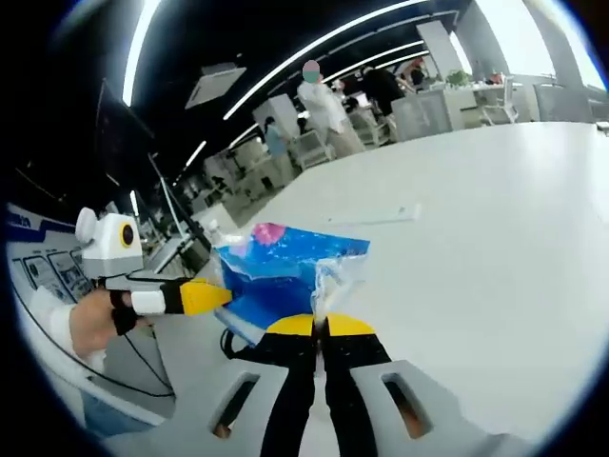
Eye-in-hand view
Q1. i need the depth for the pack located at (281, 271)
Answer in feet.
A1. 0.5

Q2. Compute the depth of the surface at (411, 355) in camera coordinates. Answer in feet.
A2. 0.6

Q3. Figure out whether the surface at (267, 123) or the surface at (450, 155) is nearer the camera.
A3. surface at (450, 155)

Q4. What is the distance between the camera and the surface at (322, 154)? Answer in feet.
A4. 9.8

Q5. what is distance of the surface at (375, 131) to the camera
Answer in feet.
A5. 8.2

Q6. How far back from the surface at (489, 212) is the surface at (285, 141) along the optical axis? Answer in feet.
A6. 10.8

